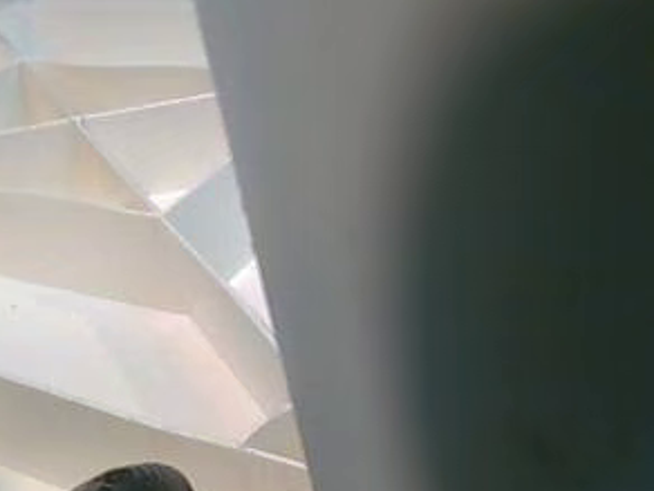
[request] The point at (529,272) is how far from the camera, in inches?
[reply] 2.1
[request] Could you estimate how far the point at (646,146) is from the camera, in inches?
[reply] 1.9
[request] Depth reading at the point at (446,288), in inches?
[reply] 2.2
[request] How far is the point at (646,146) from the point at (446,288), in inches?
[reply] 0.6
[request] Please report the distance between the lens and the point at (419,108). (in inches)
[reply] 2.1
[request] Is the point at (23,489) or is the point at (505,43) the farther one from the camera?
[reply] point at (23,489)
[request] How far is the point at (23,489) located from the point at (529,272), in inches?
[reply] 7.4
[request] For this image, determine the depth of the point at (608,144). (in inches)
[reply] 1.9
